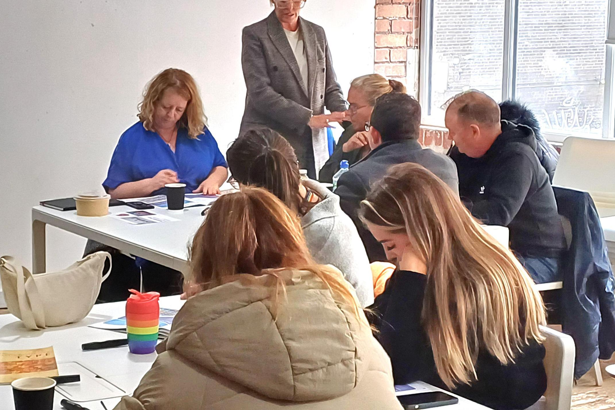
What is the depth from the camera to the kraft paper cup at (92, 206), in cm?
412.5
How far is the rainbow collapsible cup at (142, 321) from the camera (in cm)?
234.4
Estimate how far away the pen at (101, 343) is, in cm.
239.3
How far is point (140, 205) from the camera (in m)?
4.371
